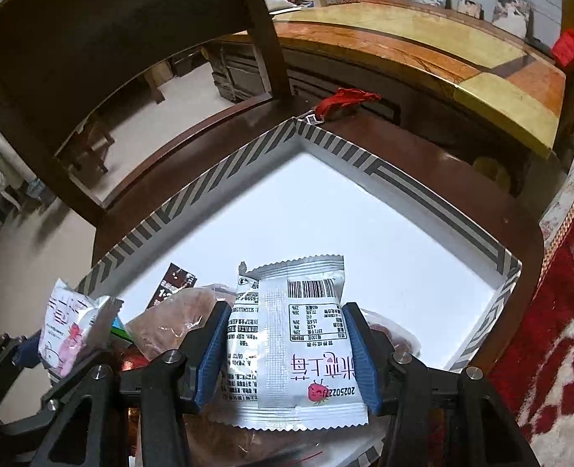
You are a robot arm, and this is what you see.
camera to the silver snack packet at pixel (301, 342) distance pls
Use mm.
About 95 millimetres from the camera.
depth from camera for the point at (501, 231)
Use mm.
Roughly 153 millimetres.
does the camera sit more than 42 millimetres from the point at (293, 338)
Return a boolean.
true
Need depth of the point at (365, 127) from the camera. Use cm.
Approximately 25.0 centimetres.
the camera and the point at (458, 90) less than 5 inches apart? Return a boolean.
false
